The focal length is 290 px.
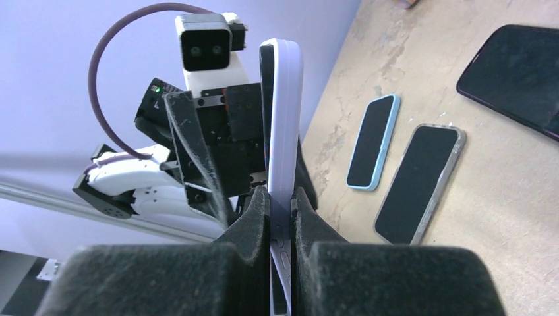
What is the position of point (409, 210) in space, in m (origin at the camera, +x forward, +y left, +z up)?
(0.325, -0.142, -0.054)

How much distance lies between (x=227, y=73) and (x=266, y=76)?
144 millimetres

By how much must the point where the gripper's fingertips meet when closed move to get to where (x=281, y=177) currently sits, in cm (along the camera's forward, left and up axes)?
(-2.6, 0.0, 0.9)

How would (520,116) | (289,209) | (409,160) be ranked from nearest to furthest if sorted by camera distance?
(289,209), (520,116), (409,160)

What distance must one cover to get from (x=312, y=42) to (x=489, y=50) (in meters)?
0.527

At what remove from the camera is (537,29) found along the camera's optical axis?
0.815ft

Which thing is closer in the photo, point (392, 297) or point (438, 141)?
point (392, 297)

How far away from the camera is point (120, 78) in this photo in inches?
27.76

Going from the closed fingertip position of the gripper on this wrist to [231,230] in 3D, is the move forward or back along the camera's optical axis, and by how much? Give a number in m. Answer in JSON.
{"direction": "back", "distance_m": 0.062}

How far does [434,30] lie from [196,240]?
788mm

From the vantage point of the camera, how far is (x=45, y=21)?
649 millimetres

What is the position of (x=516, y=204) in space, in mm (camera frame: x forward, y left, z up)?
(230, -188, -34)

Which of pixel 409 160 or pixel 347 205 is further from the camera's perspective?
pixel 347 205

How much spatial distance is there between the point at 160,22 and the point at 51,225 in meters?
0.762

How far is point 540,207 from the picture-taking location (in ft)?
0.700

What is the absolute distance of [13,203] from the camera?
34.87 inches

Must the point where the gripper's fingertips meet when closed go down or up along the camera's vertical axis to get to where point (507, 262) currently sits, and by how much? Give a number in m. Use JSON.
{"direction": "down", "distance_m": 0.064}

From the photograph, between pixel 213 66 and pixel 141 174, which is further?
pixel 141 174

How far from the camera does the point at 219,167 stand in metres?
0.262

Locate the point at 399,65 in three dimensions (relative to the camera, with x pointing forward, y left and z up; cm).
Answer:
(45.7, -18.4, 15.6)

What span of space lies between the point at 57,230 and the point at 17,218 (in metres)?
0.120

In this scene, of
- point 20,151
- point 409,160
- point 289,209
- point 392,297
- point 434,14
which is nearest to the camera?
point 392,297

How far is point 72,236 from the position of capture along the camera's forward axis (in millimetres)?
957

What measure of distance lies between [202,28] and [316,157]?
18.75 inches

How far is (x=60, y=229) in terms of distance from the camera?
0.940 metres

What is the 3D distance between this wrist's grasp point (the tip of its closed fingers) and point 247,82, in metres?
0.157

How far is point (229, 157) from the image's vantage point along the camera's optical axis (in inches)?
10.34
